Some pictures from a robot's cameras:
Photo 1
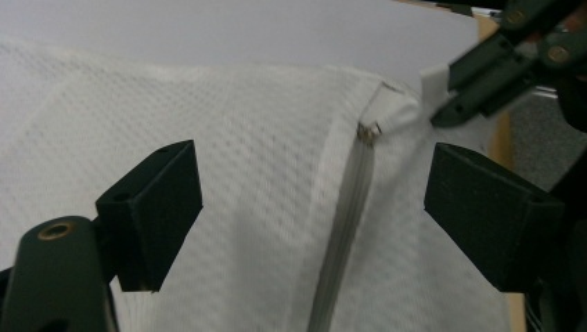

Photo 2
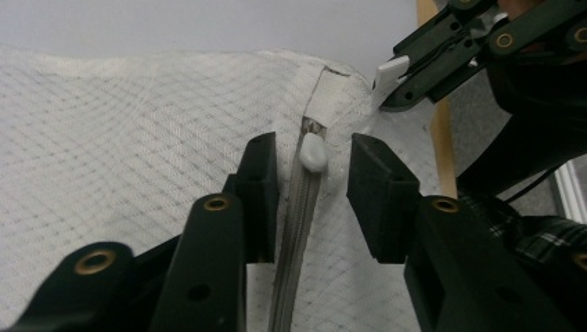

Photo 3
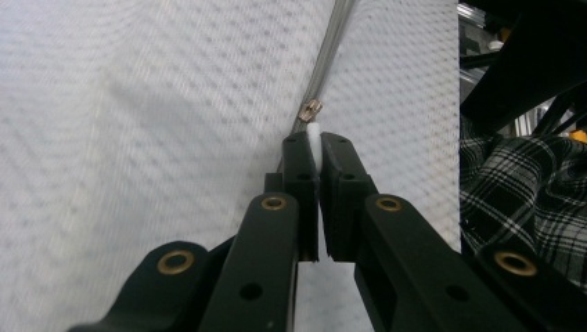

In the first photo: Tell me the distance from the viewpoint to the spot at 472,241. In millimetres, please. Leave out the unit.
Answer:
85
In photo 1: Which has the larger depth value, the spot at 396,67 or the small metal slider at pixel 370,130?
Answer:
spot at 396,67
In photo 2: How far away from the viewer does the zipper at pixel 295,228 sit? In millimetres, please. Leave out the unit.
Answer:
116
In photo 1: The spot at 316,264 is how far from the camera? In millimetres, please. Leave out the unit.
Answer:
143
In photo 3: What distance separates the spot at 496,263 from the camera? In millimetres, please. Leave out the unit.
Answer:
58
